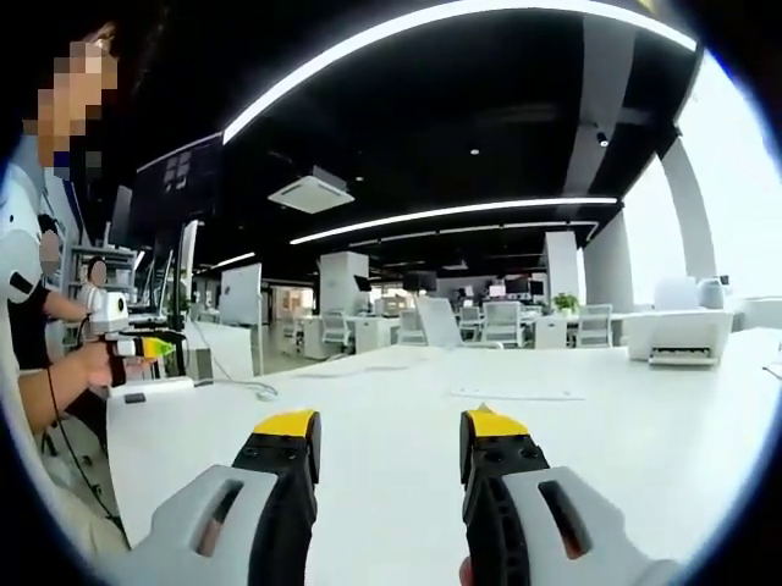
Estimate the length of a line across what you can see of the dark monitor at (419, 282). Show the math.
Actual size: about 57.6 cm
Endpoints: (403, 282), (435, 282)
Size in the image = 435 - 403 = 32 px
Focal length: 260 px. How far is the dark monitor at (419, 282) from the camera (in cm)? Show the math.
Distance = focal length * actual size / size in the image = 260 * 57.6 / 32 = 468.0 cm
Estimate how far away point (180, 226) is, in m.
0.777
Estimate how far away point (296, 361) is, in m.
4.038
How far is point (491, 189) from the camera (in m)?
3.520
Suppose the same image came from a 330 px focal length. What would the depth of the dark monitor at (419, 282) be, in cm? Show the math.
Distance = focal length * actual size / size in the image = 330 * 57.6 / 32 = 594.0 cm
